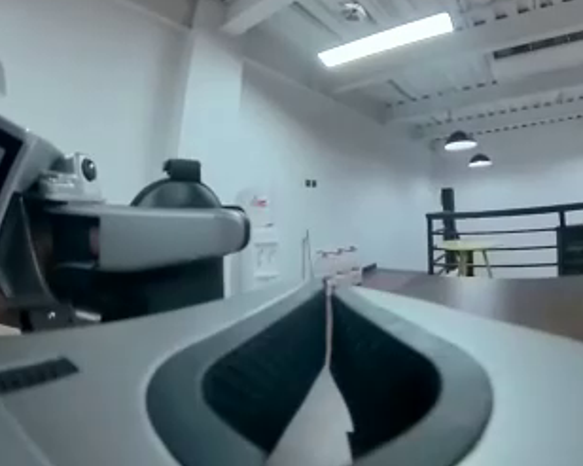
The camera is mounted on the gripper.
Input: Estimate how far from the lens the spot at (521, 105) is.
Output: about 401 cm
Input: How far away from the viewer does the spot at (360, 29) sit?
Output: about 256 cm
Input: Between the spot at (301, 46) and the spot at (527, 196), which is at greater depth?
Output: the spot at (527, 196)
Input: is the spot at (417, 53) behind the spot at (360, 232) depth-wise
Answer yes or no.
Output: no
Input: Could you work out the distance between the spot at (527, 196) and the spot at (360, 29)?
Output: about 461 cm
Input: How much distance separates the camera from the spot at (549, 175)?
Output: about 409 cm
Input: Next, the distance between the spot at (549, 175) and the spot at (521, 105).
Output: about 149 cm
